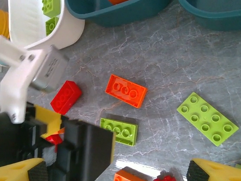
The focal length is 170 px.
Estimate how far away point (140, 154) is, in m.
0.26
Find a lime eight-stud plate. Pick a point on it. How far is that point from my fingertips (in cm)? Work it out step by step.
Where the fingertips would meet: at (116, 166), depth ≈ 9.3 cm
Lime eight-stud plate: at (207, 118), depth ≈ 20.1 cm
Forward = object depth − fingertip depth = 20.1 − 9.3 = 10.8 cm
Right of the fingertips ≈ 10.9 cm
Down from the fingertips ≈ -1.6 cm
Distance = √(forward² + right² + down²) = √(10.8² + 10.9² + (-1.6)²) = 15.4 cm
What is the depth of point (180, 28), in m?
0.23
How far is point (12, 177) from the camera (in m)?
0.07
